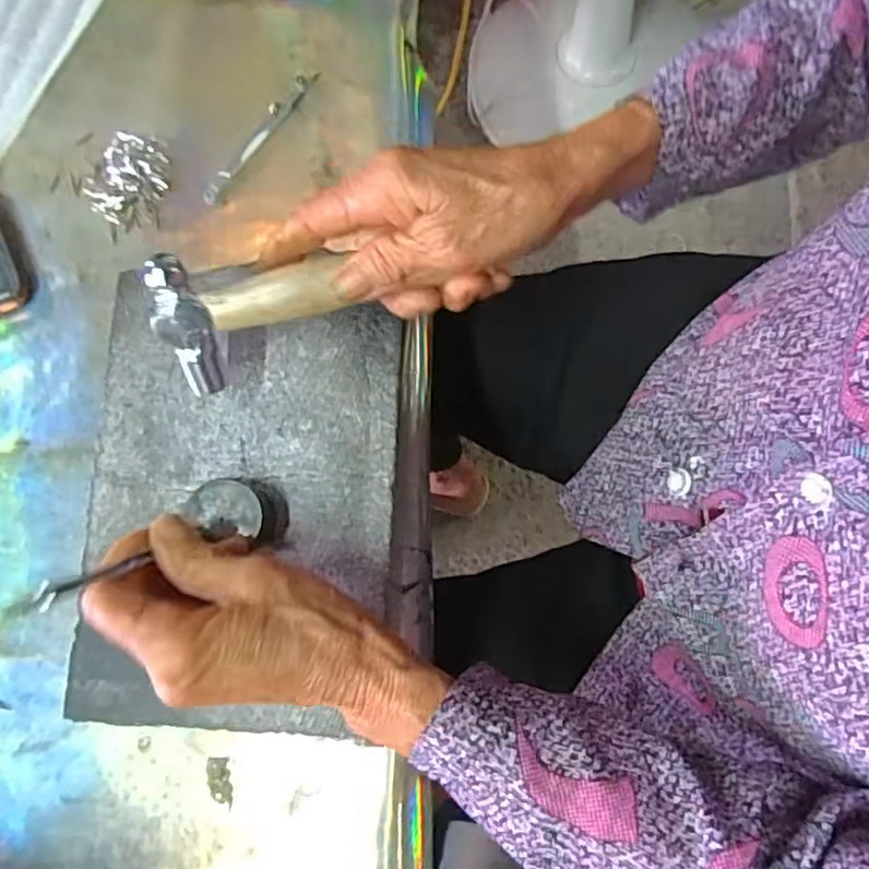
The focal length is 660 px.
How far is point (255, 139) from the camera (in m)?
0.410
